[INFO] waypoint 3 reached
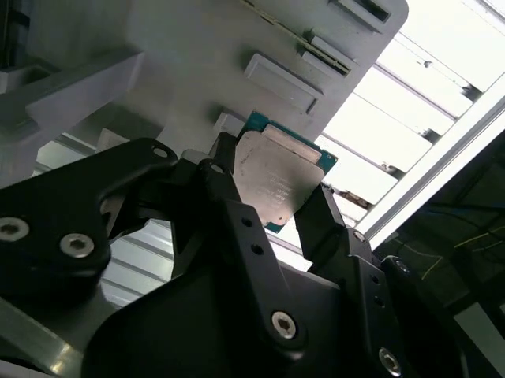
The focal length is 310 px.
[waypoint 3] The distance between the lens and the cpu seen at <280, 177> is 0.148 m.
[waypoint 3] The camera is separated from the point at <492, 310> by 1.120 m.
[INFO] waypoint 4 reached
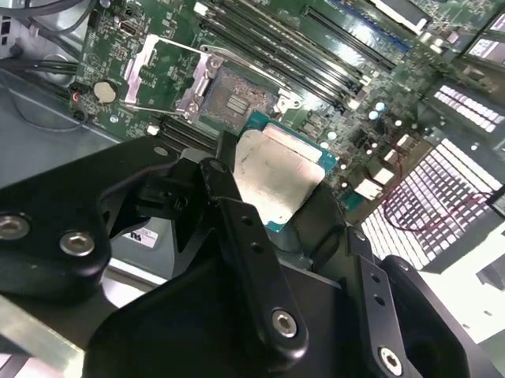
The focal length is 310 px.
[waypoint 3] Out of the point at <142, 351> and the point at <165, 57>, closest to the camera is the point at <142, 351>.
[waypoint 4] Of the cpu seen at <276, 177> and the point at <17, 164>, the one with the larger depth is the point at <17, 164>.
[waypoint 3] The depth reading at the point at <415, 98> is 0.235 m.
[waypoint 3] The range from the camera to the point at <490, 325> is 1.396 m.
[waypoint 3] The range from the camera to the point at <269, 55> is 0.216 m.
